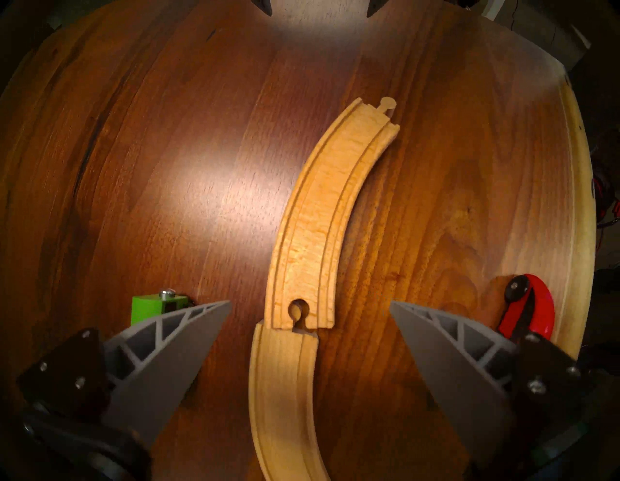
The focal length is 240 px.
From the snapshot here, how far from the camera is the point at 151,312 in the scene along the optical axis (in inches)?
4.82

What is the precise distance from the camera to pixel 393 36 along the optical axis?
0.19 metres

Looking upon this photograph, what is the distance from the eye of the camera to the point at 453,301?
15.3 cm

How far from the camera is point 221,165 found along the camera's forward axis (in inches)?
6.77

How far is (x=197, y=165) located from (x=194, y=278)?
0.09 metres

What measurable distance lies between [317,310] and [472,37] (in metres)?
0.30

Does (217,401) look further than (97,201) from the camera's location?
No

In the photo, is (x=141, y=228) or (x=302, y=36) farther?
(x=302, y=36)

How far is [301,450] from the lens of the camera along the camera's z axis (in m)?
0.13

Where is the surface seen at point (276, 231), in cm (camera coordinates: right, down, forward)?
(-2.3, -0.7, 16.4)

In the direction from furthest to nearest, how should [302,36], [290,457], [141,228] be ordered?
[302,36] → [141,228] → [290,457]

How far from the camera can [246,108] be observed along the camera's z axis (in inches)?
7.02

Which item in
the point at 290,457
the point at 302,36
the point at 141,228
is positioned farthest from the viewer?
the point at 302,36

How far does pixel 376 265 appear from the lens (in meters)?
0.16

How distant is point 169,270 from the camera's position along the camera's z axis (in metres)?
0.16

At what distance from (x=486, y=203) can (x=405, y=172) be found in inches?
2.59

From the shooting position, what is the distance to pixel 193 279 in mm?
161

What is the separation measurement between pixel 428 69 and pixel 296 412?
0.928 feet

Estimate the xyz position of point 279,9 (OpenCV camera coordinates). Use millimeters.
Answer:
(-30, -233, 195)

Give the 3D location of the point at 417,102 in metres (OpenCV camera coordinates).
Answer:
(0.087, -0.112, 0.174)

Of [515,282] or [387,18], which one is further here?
[387,18]

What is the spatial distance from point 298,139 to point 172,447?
0.25 metres

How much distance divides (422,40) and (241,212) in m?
0.23
